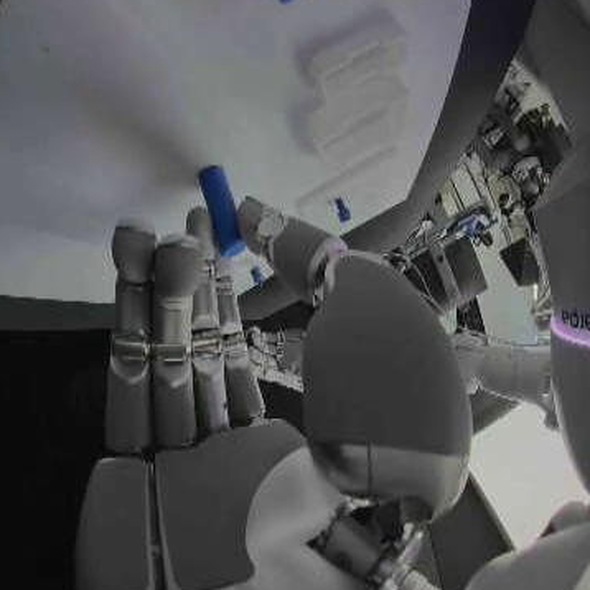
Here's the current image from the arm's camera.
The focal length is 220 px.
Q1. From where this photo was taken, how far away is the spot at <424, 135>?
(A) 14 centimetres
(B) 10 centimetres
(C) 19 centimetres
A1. C

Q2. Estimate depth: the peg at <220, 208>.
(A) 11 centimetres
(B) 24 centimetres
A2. A

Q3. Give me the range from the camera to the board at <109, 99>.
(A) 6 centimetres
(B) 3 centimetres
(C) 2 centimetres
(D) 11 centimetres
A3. A

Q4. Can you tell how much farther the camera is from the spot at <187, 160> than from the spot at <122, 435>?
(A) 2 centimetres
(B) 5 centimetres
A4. B

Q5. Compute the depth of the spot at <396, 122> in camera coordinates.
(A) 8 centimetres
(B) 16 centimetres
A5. B

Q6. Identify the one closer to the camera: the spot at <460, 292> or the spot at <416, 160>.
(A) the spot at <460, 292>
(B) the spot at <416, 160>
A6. B

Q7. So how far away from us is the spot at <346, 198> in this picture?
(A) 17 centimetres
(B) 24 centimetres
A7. B

